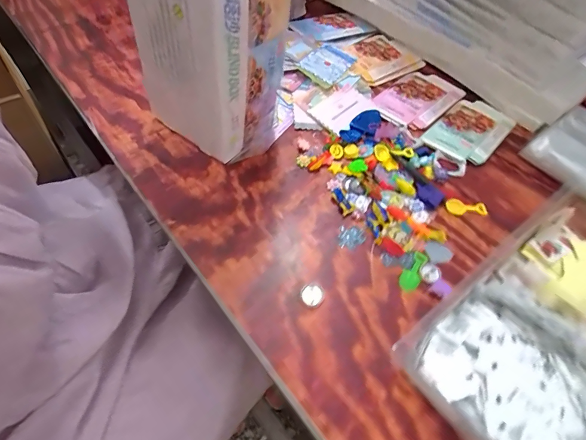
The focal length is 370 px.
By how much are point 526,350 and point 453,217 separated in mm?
168

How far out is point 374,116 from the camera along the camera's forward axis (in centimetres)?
51.5

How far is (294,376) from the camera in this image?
0.322 m

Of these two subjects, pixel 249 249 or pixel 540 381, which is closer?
pixel 540 381

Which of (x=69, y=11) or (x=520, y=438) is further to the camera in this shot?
(x=69, y=11)

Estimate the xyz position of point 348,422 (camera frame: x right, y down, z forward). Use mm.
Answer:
(46, 167, 306)

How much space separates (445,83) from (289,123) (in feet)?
0.891

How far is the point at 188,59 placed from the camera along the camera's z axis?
36.6 centimetres

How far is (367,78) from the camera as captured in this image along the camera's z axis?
0.572m

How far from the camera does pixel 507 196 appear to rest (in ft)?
1.524

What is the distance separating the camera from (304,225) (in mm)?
412

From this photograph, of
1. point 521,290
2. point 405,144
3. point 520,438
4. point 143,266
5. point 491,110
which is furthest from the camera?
point 491,110

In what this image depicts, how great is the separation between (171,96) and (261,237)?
193 mm

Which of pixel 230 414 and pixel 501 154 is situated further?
pixel 501 154

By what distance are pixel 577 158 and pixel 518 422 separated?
36.0cm

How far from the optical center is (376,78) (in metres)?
0.582

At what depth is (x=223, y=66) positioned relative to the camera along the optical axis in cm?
34.8

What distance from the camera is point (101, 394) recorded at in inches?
12.80

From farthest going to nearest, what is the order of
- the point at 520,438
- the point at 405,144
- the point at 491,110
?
the point at 491,110
the point at 405,144
the point at 520,438

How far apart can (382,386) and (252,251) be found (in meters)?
0.177

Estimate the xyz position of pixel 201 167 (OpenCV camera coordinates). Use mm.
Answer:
(-110, -63, 448)

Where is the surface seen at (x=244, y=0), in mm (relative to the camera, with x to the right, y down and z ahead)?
(-40, -182, 308)

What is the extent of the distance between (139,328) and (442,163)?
0.410 meters
